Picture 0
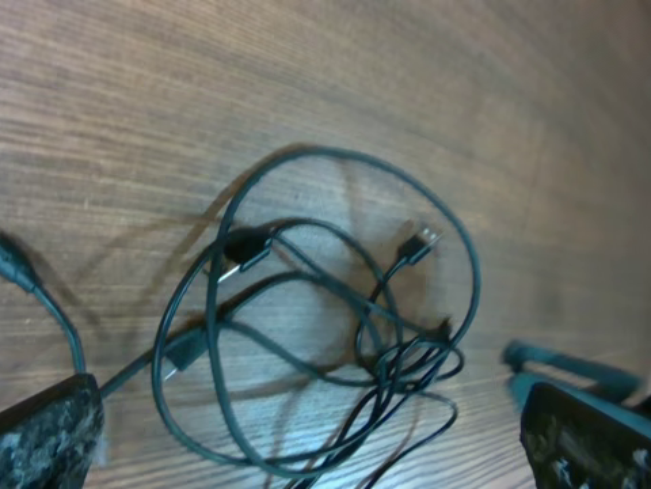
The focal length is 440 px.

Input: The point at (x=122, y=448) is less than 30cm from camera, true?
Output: yes
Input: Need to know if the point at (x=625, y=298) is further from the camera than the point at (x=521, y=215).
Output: yes
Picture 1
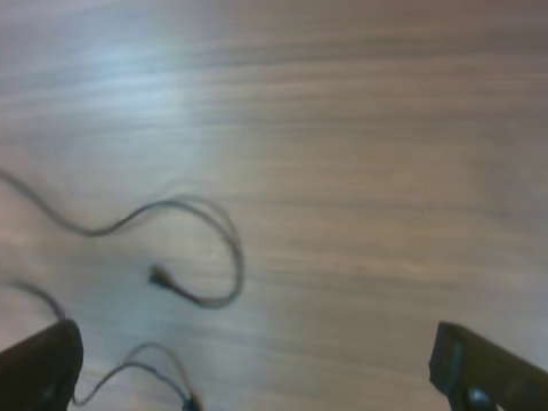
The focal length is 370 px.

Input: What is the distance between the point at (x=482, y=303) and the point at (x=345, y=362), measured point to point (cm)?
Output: 11.5cm
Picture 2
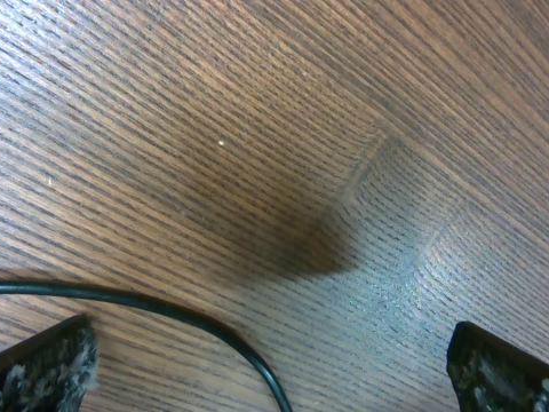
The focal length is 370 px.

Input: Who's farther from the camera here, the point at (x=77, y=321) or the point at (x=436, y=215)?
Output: the point at (x=436, y=215)
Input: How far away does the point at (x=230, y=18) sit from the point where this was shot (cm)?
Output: 8.8cm
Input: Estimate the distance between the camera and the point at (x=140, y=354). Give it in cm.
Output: 10.4cm
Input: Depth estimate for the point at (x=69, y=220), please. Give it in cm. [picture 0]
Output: 16.2cm
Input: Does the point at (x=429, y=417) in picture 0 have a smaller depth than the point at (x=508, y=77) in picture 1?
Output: no
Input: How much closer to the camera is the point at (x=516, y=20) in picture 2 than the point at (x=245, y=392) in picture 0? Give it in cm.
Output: 11.3cm
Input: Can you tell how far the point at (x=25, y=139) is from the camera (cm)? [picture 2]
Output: 8.3cm
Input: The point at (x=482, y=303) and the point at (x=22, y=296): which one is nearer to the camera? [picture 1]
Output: the point at (x=482, y=303)
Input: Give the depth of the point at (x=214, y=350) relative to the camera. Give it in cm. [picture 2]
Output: 11.0cm
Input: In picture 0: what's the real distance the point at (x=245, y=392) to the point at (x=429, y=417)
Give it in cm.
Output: 16.5cm
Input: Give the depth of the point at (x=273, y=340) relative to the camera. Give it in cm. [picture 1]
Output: 31.9cm
